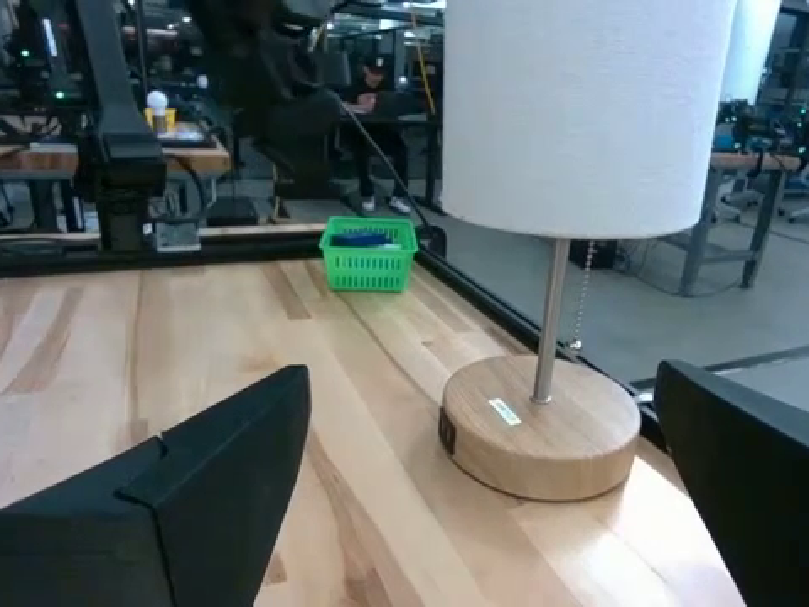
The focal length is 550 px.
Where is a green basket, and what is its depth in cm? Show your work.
Position in the image: (359, 268)
Opposite edges: (322, 254), (413, 254)
Span in pixels = 413 - 322 = 91 px
Real span: about 10.5 cm
Distance from the camera = focal length * real span / span in pixels = 550 * 10.5 / 91 = 63.5 cm
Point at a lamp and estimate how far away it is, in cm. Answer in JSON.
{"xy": [585, 78], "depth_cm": 25.0}
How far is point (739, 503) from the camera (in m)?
0.08
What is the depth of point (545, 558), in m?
0.30
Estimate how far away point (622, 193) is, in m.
0.27
